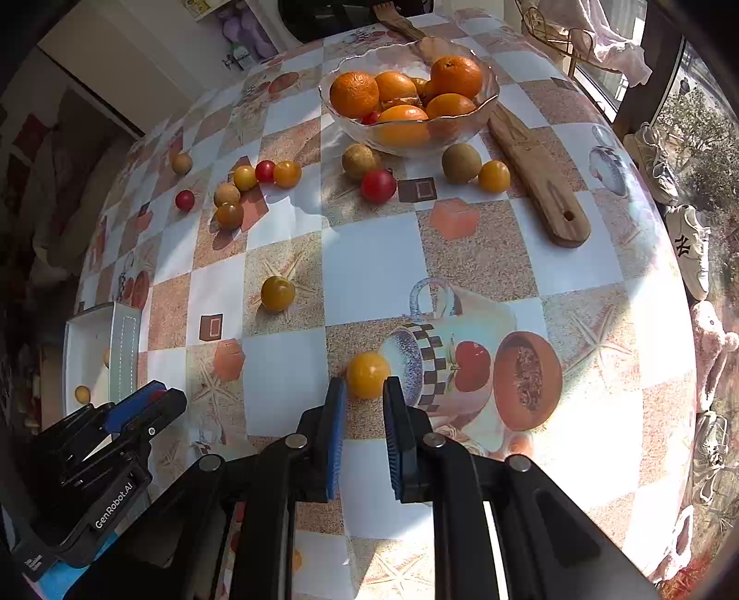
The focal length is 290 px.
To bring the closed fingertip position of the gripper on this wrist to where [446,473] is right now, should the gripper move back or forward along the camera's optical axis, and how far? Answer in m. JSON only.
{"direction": "back", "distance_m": 0.070}

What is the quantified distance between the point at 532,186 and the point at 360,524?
0.23 metres

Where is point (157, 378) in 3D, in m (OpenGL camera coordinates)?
(-0.183, -0.057, -0.201)

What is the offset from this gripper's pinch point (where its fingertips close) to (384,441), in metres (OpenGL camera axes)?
(0.011, -0.032, -0.014)

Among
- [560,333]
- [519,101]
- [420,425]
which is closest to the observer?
[420,425]

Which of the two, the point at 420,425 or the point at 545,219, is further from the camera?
the point at 545,219

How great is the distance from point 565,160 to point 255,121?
299 mm

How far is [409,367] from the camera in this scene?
0.15m

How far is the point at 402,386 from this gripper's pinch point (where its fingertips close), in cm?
2.7

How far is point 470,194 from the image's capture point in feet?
0.53

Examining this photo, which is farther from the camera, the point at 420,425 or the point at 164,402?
the point at 164,402

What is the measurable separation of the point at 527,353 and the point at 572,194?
107mm

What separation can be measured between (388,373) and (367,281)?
0.06 meters

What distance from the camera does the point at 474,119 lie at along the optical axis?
0.13 meters

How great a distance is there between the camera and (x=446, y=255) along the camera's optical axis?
6.17 inches

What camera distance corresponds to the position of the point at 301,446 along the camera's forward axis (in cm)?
7.2

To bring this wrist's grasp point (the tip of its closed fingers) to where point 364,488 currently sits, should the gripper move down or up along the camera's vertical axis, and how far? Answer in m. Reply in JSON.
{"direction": "down", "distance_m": 0.062}

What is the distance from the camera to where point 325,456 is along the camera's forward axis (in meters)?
0.07

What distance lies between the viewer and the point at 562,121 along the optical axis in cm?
14.4

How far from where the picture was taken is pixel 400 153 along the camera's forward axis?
0.544 ft

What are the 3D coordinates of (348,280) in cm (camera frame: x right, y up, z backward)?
(-0.8, 2.0, -16.9)

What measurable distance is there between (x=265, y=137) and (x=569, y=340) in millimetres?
299

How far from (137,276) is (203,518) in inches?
12.20

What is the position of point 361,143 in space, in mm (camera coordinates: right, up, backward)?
(0, 119, -171)

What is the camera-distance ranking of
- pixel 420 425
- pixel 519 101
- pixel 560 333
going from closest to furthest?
pixel 420 425 → pixel 560 333 → pixel 519 101

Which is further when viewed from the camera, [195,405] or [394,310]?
[195,405]

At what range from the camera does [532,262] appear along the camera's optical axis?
0.14 metres
